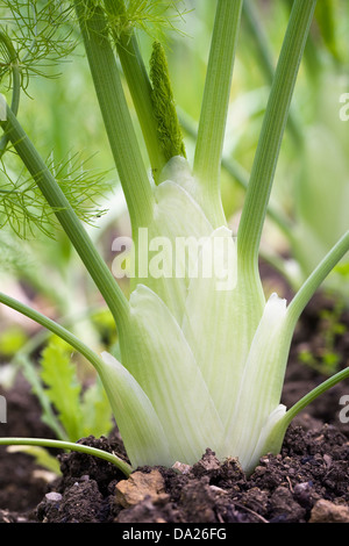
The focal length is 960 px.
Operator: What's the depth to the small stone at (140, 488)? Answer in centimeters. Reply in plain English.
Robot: About 37.2 cm from the camera.
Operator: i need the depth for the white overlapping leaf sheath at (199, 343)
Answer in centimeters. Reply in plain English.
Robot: Looks like 40.2 cm.
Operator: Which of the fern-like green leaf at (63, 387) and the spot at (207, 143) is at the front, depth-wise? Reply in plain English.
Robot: The spot at (207, 143).
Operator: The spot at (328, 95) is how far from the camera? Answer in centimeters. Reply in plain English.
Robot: Close to 70.3 cm.
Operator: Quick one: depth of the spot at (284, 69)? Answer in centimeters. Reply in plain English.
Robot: Roughly 39.1 cm.
